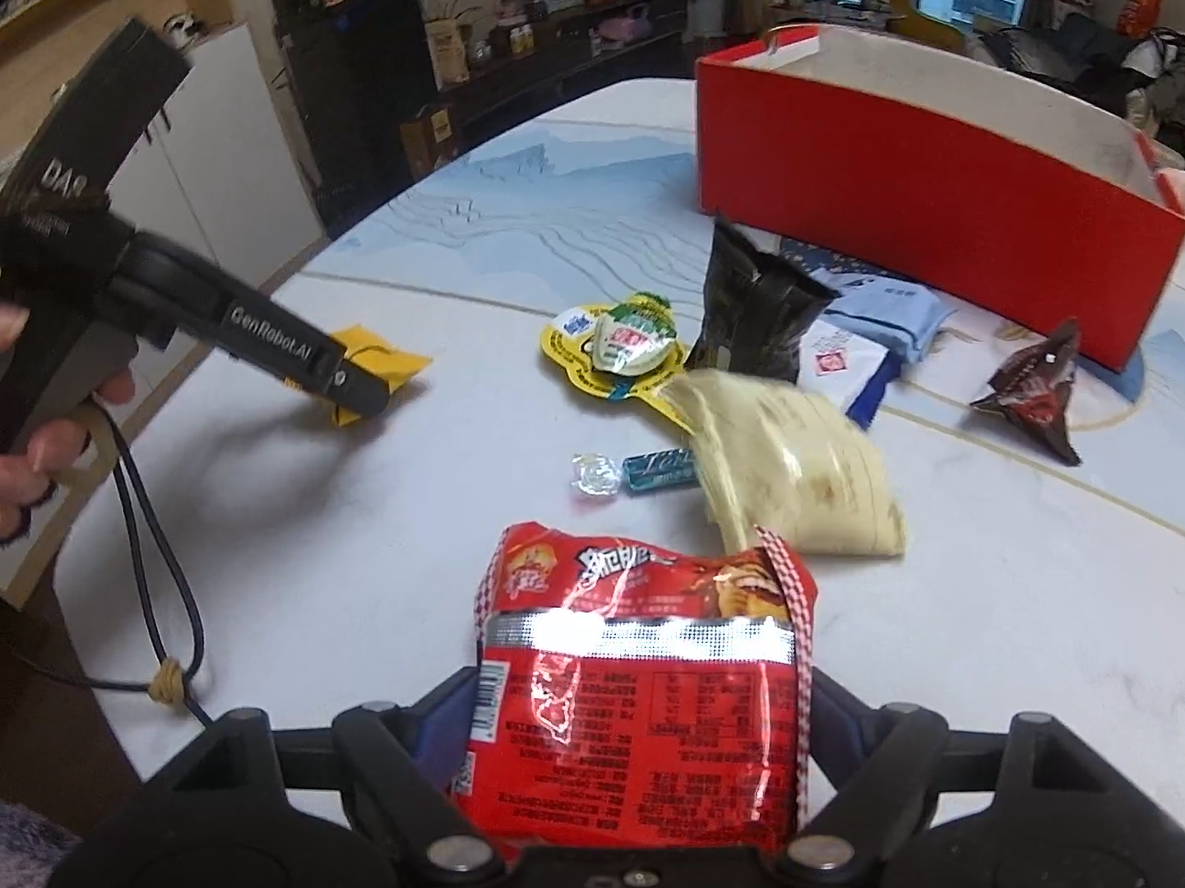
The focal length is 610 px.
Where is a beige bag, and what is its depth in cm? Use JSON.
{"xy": [789, 459], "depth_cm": 18.4}
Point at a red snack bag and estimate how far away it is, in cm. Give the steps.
Position in the image: (640, 682)
Edges: (478, 681), (800, 706)
Size in pixels = sqrt((800 - 478)**2 + (706 - 681)**2) = 323 px
Real size ~ 6.7 cm
Depth = focal length * real size / size in pixels = 610 * 6.7 / 323 = 12.7 cm
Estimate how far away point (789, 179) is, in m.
0.293
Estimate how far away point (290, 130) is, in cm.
157.5
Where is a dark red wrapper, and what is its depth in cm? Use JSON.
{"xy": [1039, 385], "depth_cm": 21.9}
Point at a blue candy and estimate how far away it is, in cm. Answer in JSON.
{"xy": [657, 466], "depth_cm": 23.2}
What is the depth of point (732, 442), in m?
0.190
